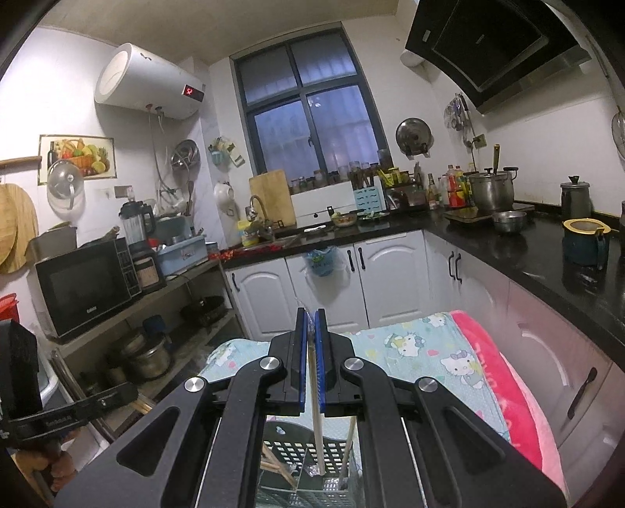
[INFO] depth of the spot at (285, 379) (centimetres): 7
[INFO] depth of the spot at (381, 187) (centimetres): 172
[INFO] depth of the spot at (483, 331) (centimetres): 47
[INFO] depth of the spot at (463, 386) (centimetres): 34
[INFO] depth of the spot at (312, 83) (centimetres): 173
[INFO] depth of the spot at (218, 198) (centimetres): 169
